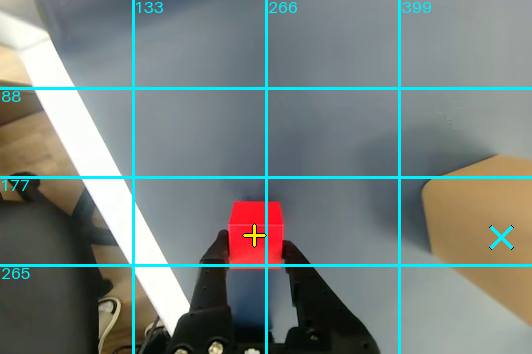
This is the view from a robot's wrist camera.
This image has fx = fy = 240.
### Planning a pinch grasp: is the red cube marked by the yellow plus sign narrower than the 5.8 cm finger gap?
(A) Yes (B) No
A

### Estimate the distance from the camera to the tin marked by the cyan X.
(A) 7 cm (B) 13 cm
B

